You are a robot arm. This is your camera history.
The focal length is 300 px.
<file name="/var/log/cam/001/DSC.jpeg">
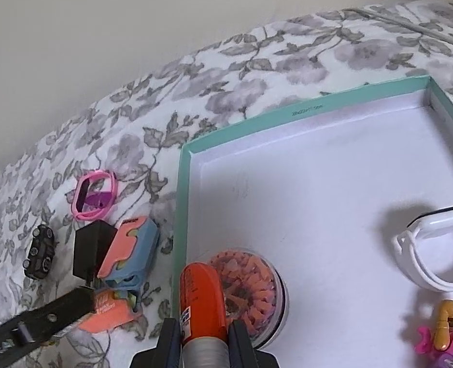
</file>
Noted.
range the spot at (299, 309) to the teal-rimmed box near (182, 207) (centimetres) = 12.0
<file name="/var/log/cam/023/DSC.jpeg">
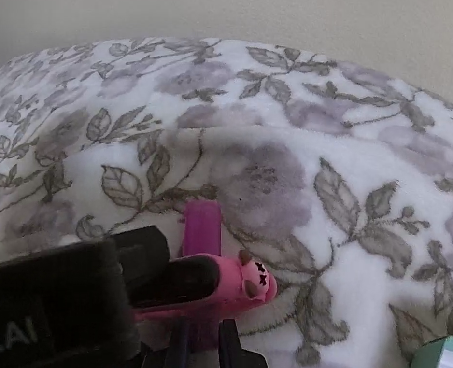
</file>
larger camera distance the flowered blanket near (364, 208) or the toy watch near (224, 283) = flowered blanket
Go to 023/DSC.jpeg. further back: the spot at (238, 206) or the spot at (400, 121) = spot at (400, 121)
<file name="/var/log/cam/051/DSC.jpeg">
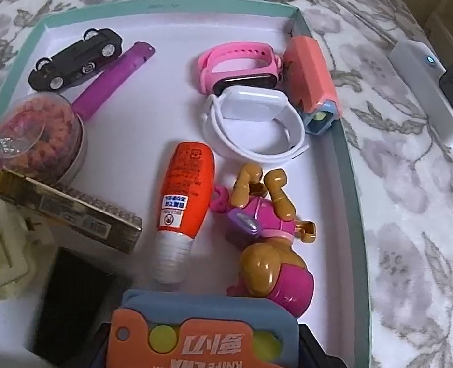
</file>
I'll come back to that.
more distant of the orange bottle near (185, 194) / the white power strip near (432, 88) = white power strip
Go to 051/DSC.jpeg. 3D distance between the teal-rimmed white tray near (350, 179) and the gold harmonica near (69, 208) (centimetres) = 14.9
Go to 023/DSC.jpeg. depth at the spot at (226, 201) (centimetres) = 18.0
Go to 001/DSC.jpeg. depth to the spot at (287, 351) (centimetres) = 16.3
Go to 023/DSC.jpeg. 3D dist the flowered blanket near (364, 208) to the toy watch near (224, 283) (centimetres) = 10.3
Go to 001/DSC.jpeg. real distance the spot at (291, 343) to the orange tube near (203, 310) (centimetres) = 8.4
